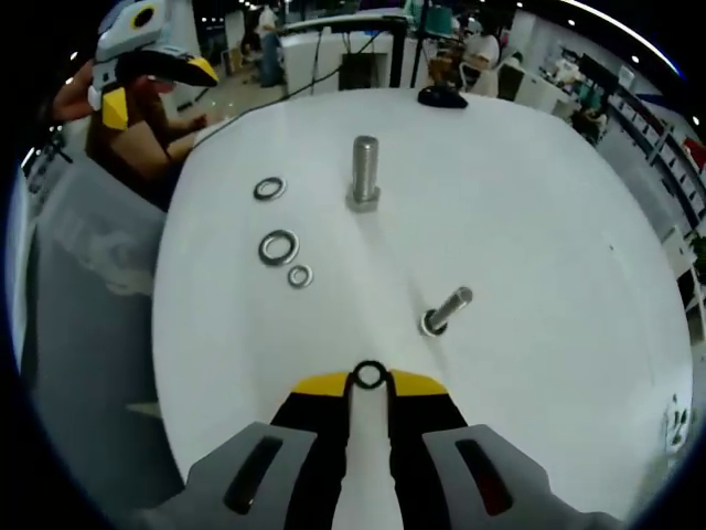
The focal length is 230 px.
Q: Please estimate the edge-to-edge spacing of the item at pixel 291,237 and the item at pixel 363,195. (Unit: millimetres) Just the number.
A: 56
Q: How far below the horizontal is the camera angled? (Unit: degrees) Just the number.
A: 61
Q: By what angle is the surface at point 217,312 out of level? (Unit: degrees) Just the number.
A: 0
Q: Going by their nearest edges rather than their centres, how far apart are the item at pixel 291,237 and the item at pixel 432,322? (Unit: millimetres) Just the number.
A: 108
